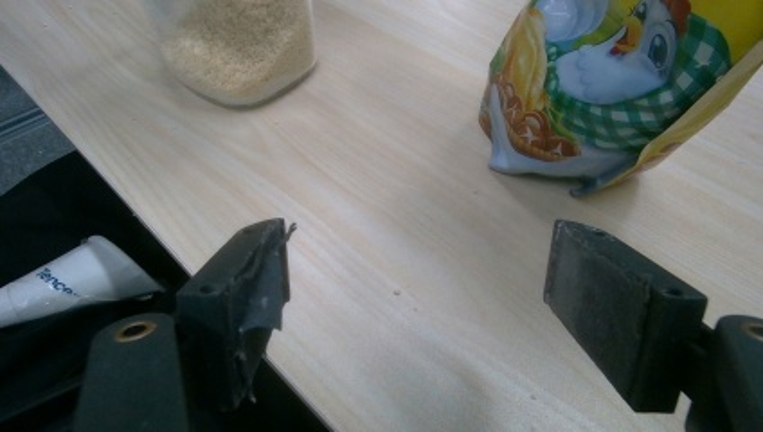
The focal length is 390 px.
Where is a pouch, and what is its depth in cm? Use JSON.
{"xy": [621, 81], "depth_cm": 12.7}
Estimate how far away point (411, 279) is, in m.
0.155
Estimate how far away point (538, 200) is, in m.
0.181
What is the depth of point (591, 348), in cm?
8.3
